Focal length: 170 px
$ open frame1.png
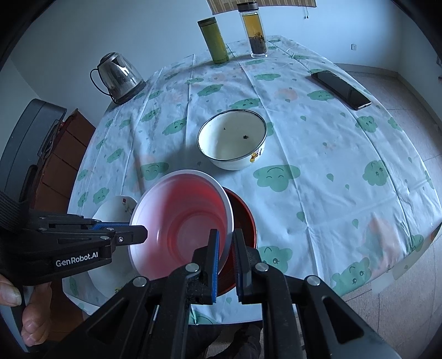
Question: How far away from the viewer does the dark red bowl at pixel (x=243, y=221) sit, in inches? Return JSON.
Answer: {"answer_in": 6.3}

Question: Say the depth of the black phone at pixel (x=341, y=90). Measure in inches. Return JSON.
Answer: {"answer_in": 10.9}

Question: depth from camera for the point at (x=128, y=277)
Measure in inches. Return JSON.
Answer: {"answer_in": 8.9}

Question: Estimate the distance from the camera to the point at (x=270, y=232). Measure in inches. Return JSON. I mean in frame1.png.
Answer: {"answer_in": 8.3}

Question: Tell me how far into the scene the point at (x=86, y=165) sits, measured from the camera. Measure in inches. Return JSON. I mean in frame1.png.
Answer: {"answer_in": 17.9}

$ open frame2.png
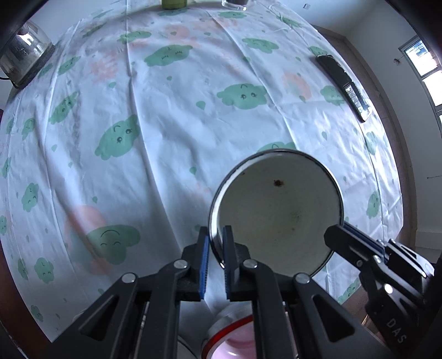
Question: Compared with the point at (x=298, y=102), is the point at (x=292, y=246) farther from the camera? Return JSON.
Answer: {"answer": false}

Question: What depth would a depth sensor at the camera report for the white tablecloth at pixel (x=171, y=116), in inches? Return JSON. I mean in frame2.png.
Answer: {"answer_in": 7.0}

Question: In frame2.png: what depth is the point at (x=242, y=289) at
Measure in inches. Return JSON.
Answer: {"answer_in": 2.5}

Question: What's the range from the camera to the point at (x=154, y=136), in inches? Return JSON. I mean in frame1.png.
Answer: {"answer_in": 14.7}

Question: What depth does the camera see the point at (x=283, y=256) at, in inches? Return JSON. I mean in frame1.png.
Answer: {"answer_in": 7.6}

